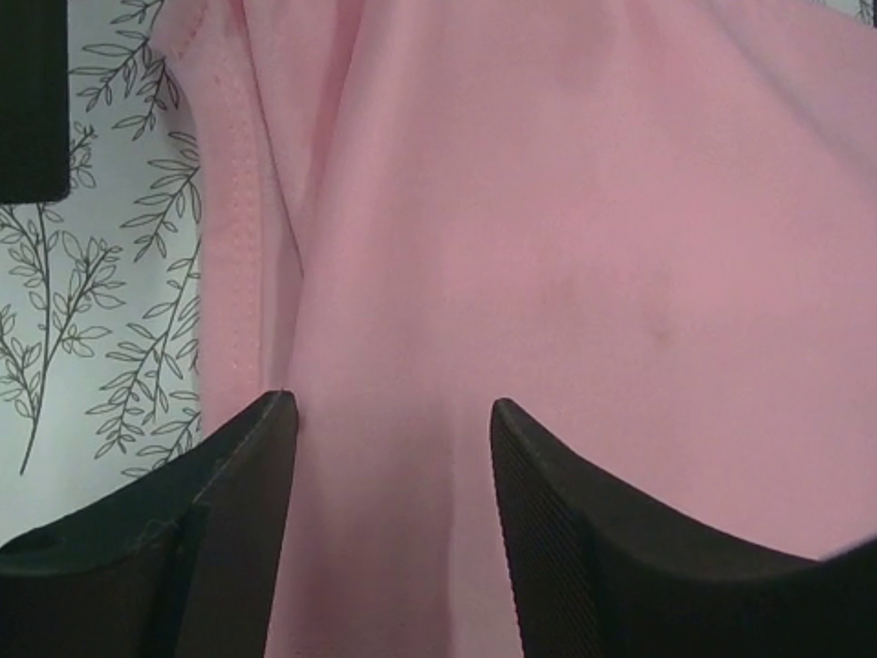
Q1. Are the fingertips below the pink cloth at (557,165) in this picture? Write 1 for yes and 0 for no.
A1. 1.

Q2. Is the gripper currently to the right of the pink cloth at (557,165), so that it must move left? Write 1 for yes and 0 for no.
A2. 0

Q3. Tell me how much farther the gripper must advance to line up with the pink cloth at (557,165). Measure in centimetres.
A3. 6.5 centimetres more.

